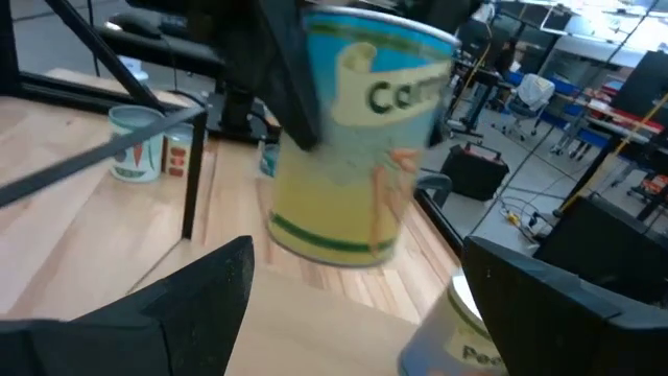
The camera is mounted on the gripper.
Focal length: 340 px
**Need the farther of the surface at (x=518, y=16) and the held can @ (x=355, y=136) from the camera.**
the surface at (x=518, y=16)

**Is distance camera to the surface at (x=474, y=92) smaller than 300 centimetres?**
nope

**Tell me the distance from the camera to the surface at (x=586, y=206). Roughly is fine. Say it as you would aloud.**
two hundred four centimetres

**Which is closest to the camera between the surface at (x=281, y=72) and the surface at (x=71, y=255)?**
the surface at (x=281, y=72)

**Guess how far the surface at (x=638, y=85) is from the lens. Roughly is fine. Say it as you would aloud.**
two hundred twenty-five centimetres

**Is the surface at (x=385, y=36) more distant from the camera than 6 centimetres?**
yep

